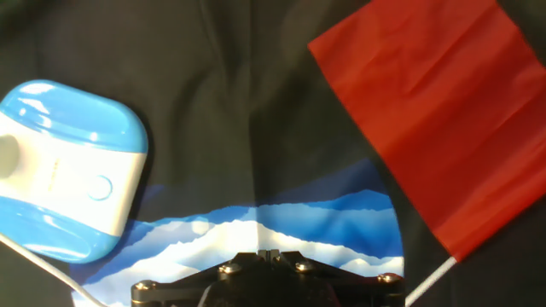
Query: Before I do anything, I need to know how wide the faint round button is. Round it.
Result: 2 cm
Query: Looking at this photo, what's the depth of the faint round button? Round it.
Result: 38 cm
